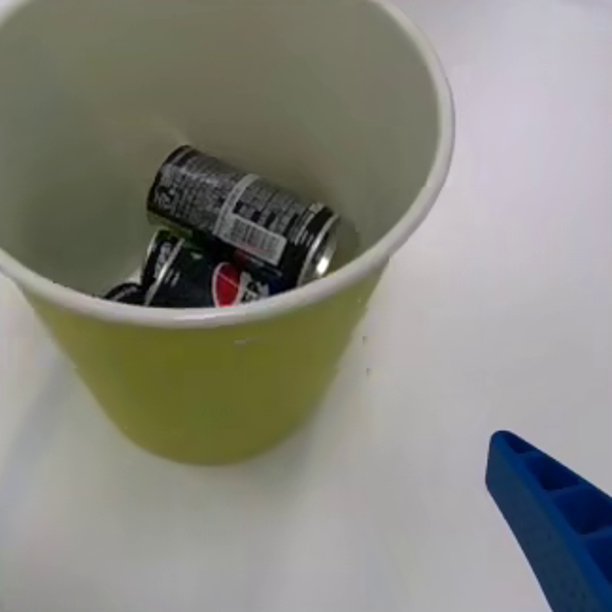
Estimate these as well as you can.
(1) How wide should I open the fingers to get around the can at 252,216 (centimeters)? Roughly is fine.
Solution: About 4cm.
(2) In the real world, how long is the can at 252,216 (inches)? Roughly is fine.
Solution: About 4in.
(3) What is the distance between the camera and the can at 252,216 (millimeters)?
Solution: About 399mm.
